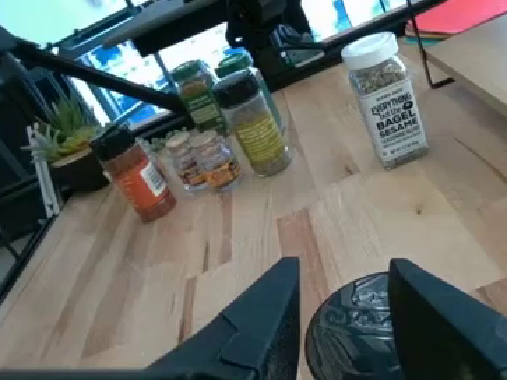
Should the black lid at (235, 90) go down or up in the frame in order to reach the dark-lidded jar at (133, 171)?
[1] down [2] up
1
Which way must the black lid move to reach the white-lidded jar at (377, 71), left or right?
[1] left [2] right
2
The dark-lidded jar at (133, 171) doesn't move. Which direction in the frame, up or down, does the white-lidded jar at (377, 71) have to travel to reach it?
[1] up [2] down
2
